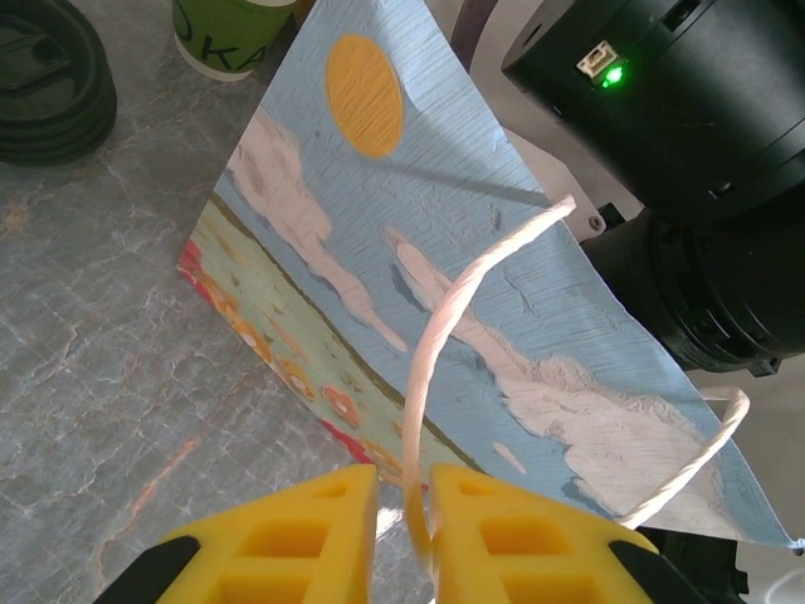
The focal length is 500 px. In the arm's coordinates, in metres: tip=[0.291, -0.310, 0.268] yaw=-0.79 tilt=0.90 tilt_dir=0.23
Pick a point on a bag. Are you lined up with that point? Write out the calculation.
Bag: at (503, 327)
Spot straight below the gripper: (180, 460)
Error right in the image ≈ 0.051 m
Error up in the image ≈ 0.041 m
Image right, in the arm's axes = (cos(yaw), sin(yaw)) = (cos(-0.79), sin(-0.79)) = (0.704, -0.710)
Image up, in the arm's axes = (-sin(yaw), cos(yaw)) = (0.710, 0.704)
Move = error right * image right + error up * image up = 0.051 * (0.704, -0.710) + 0.041 * (0.710, 0.704) = (0.065, -0.007) m
New position = tip + move = (0.291, -0.310) + (0.065, -0.007) = (0.356, -0.317) m
Distance to move = sqrt(0.065^2 + (-0.007)^2) = 0.065 m
Lined up (within 0.02 m)? 0.065 >= 0.02, so no
